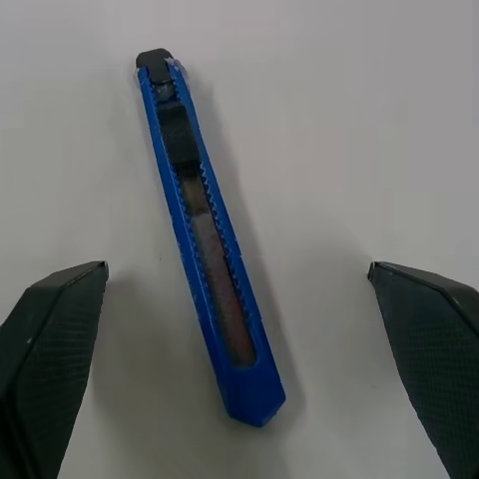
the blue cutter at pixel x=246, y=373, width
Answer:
1.5 centimetres.
